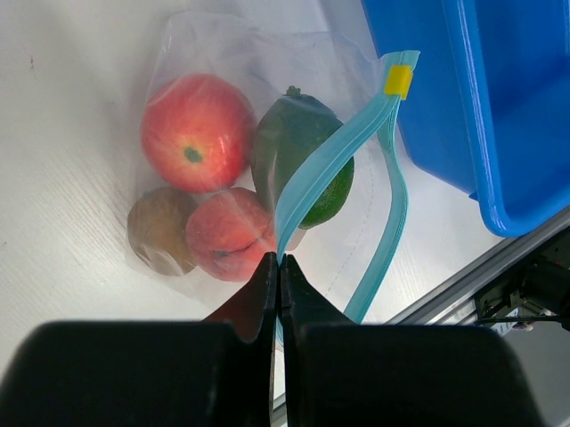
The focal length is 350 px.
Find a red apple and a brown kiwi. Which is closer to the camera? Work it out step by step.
Red apple: pixel (199, 122), depth: about 20.9 cm
Brown kiwi: pixel (157, 220), depth: about 26.0 cm
Comparison: 20.9 < 26.0
Closer: red apple
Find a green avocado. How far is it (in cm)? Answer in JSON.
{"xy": [297, 124], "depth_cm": 19.9}
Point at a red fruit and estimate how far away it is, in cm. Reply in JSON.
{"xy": [230, 233], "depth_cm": 21.7}
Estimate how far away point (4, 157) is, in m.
0.24
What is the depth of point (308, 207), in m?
0.13
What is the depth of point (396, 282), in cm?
41.5
